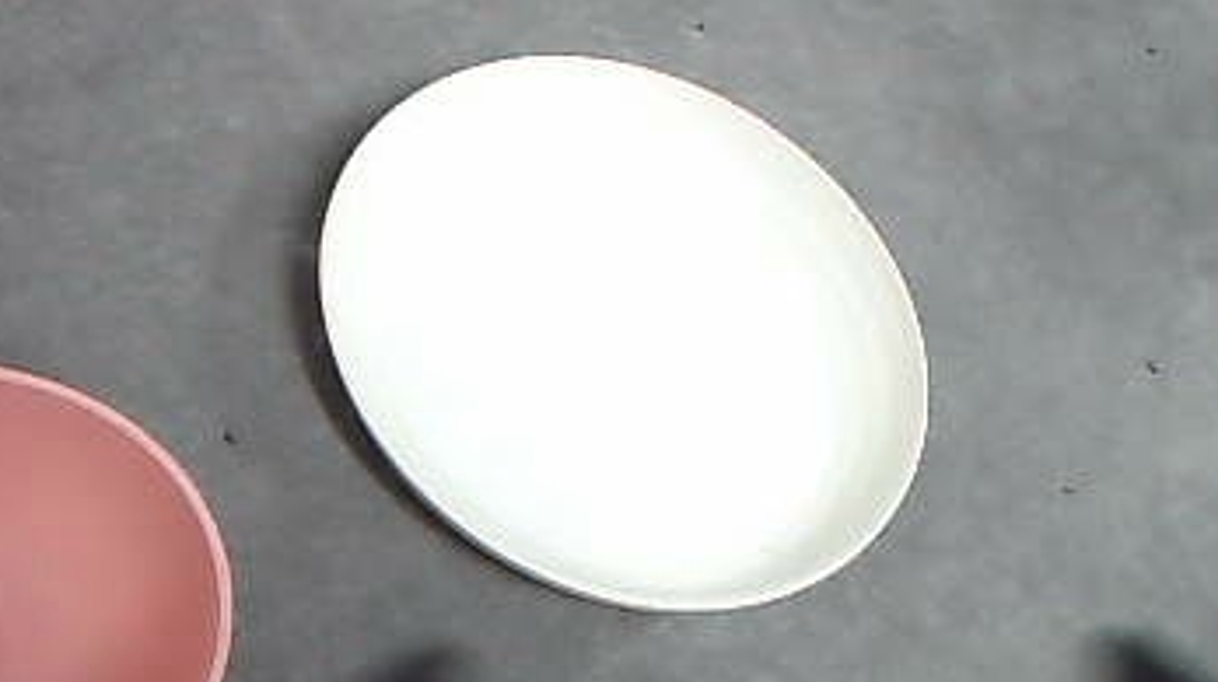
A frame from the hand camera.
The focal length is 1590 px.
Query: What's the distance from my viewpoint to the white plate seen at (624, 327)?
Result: about 51.0 cm
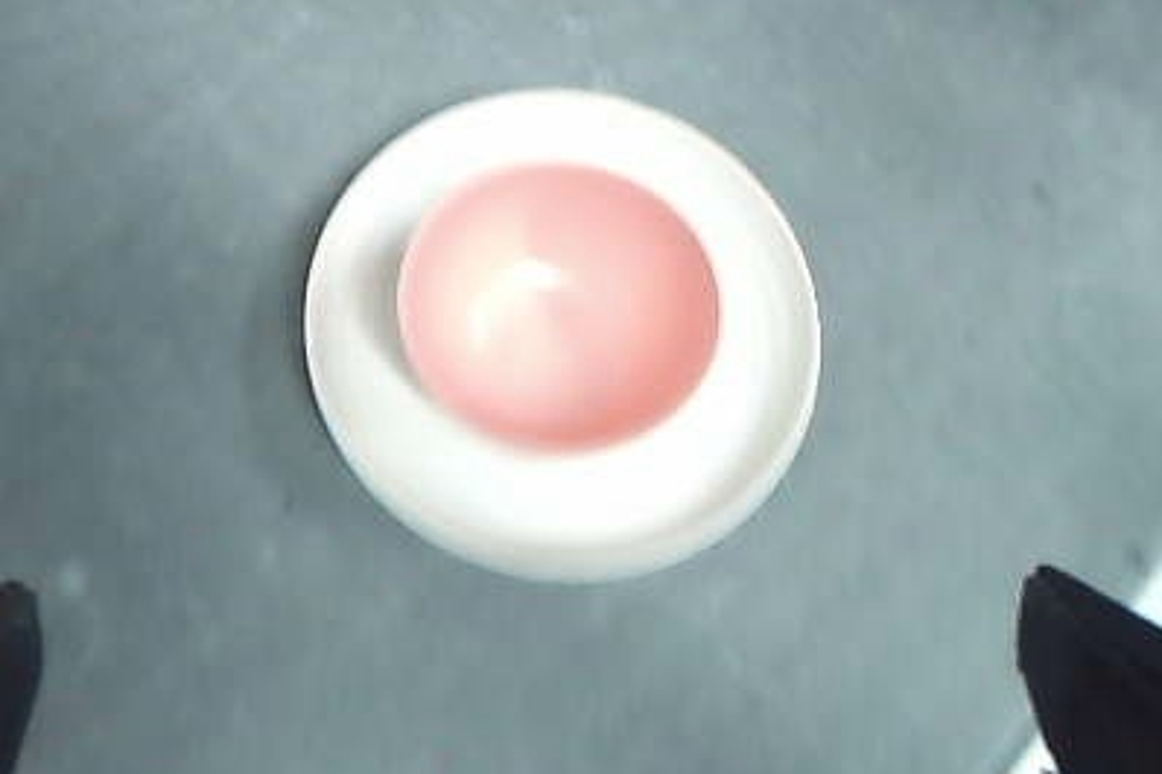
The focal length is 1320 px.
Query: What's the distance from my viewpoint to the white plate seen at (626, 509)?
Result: about 50.2 cm
